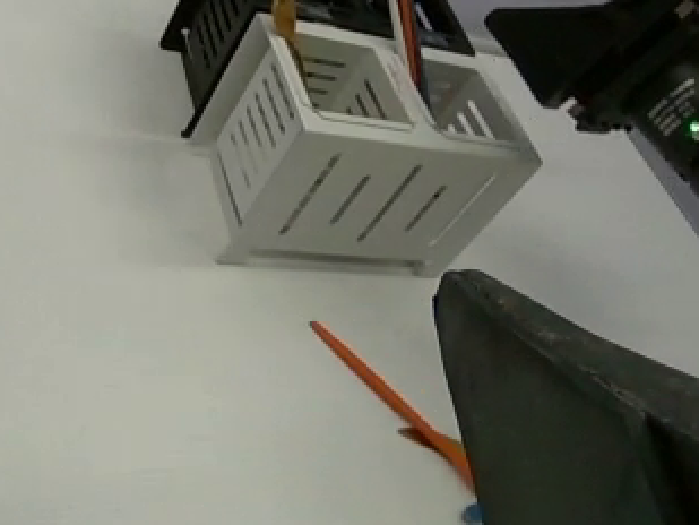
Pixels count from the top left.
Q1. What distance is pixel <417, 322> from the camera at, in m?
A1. From the lens, pixel <417, 322> is about 0.654 meters away.

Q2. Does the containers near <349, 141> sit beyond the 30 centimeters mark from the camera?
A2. yep

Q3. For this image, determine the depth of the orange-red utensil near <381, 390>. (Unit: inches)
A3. The camera sees the orange-red utensil near <381, 390> at a depth of 23.3 inches.

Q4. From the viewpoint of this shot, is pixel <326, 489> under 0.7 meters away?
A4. yep

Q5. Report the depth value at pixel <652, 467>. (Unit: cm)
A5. The camera sees pixel <652, 467> at a depth of 8.1 centimeters.

